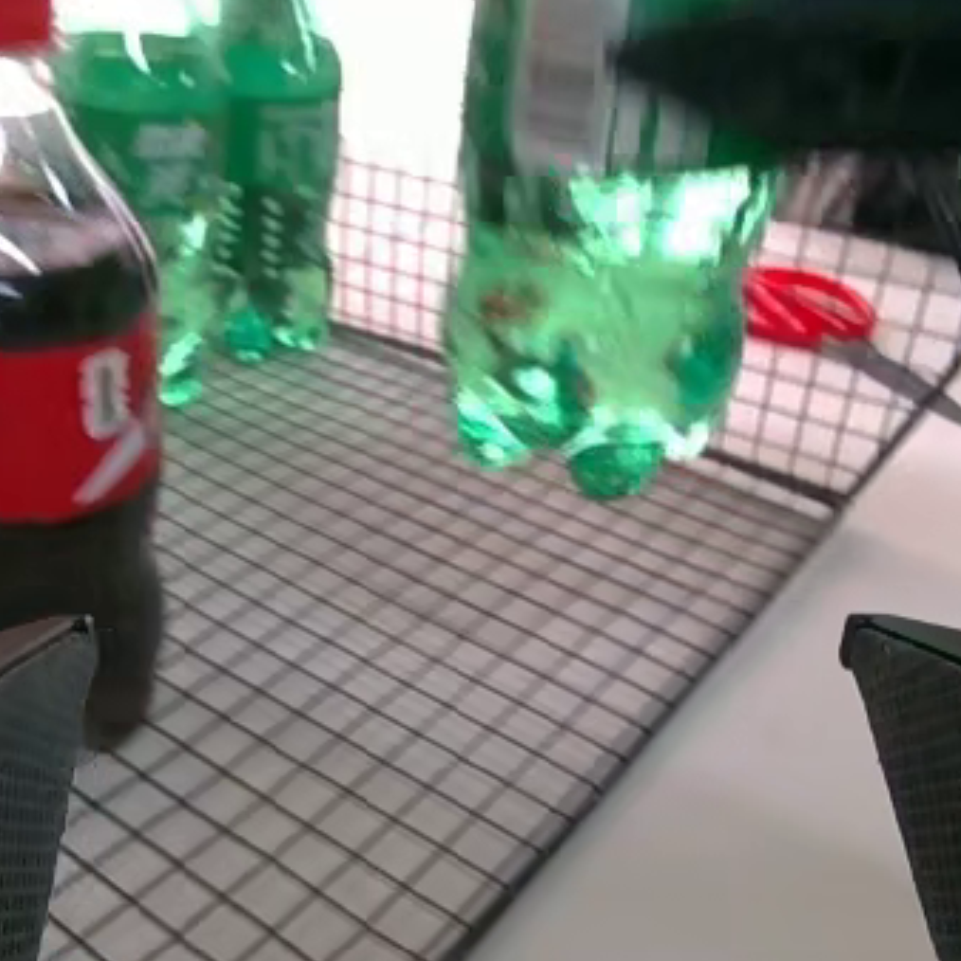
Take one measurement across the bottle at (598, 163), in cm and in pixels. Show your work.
Real size: about 5.4 cm
Endpoints: (461, 147), (777, 185)
Size in pixels = sqrt((777 - 461)^2 + (185 - 147)^2) = 318 px
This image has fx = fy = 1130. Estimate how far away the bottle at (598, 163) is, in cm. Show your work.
Depth = focal length * real size / size in pixels = 1130 * 5.4 / 318 = 19.2 cm
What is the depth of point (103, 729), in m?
0.243
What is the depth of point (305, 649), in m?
0.283
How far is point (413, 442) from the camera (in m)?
0.385
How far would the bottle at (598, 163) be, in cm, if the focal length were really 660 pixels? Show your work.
Depth = focal length * real size / size in pixels = 660 * 5.4 / 318 = 11.2 cm
